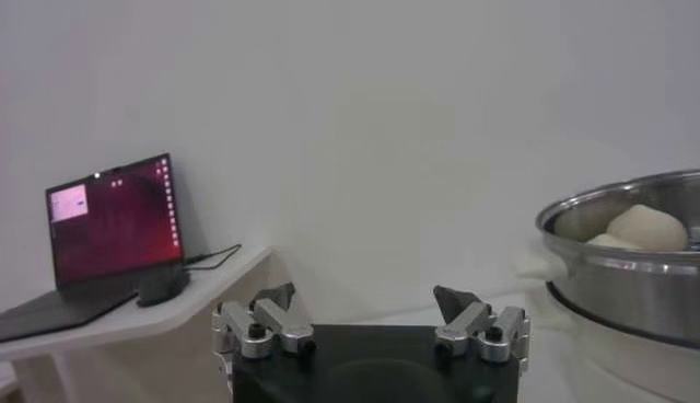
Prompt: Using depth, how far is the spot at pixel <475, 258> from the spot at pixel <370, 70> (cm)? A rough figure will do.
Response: Looks like 42 cm.

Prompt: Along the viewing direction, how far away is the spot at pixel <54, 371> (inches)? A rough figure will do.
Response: Looks like 37 in.

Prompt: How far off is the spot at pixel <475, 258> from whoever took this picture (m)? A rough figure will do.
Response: Somewhere near 0.71 m.

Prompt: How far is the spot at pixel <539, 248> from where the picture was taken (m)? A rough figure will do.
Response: 0.38 m or so.

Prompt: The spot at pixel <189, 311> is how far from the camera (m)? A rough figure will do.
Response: 0.50 m.

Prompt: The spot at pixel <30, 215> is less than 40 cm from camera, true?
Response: No.

